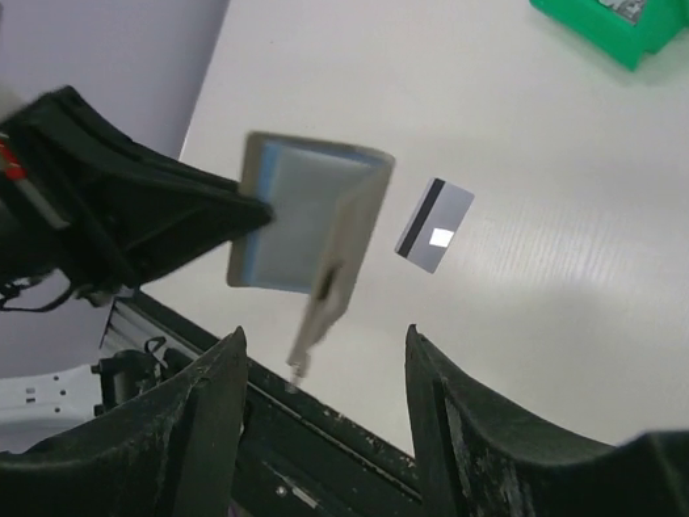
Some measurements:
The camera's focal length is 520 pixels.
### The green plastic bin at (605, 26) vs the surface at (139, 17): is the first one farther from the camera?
No.

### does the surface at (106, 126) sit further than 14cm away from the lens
Yes.

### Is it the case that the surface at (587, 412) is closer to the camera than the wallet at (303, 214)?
No.

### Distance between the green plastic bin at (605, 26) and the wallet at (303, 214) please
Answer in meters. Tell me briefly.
Straight-line distance, the green plastic bin at (605, 26) to the wallet at (303, 214): 0.288m.

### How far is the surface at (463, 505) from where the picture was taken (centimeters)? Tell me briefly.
In this image, the depth of the surface at (463, 505) is roughly 7.6cm.

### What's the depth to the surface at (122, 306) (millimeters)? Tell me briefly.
The surface at (122, 306) lies at roughly 850mm from the camera.

